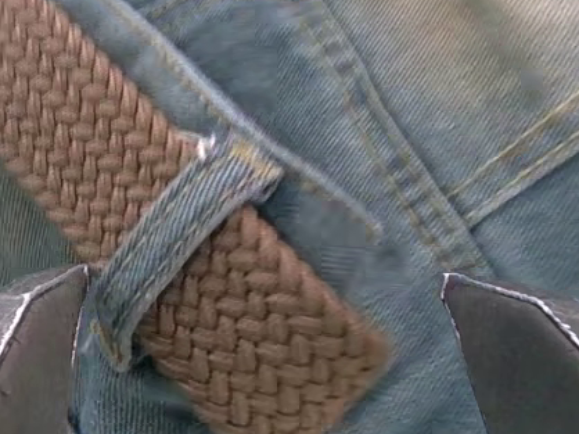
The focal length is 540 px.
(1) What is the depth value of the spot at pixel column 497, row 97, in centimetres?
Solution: 14.2 cm
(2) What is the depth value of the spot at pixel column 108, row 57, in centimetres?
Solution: 13.7 cm
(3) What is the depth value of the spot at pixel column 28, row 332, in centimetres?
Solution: 6.9 cm
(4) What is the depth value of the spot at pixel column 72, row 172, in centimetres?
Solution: 11.7 cm
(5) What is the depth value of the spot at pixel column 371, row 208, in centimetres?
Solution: 13.4 cm
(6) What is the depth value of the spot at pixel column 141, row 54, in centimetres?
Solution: 13.8 cm
